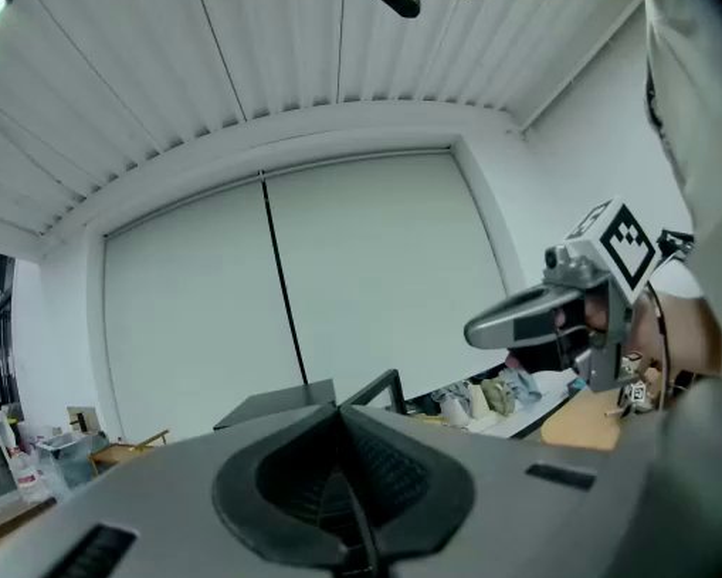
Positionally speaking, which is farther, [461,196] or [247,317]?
[461,196]

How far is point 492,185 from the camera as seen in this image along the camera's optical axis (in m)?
1.65

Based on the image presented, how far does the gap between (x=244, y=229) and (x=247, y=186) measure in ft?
1.34

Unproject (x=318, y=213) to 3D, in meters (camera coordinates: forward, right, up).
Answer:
(1.597, -0.322, 0.588)

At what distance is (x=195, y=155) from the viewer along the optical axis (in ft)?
4.18

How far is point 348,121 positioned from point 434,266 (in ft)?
4.47

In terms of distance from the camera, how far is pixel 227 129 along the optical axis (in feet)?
4.34

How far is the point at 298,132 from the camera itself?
4.716 ft

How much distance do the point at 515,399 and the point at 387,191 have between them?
191.5 centimetres

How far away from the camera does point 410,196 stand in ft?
5.68

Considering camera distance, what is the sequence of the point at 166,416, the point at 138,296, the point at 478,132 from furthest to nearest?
the point at 478,132
the point at 138,296
the point at 166,416

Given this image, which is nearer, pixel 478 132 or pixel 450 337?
pixel 450 337

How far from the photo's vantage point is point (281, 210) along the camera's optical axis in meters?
1.56

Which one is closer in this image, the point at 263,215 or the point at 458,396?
the point at 458,396

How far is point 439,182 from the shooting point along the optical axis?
1.80m

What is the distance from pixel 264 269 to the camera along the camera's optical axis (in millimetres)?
1483

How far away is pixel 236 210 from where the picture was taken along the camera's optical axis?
1528mm

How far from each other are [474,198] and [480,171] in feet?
0.81

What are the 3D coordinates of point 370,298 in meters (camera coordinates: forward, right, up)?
(1.542, 0.072, -0.071)

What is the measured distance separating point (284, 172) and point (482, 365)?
2.27 metres

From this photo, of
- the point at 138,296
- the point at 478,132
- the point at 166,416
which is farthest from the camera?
the point at 478,132

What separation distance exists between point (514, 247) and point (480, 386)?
111.2cm

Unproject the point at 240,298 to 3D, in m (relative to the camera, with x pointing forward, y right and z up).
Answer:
(1.423, -0.882, -0.068)
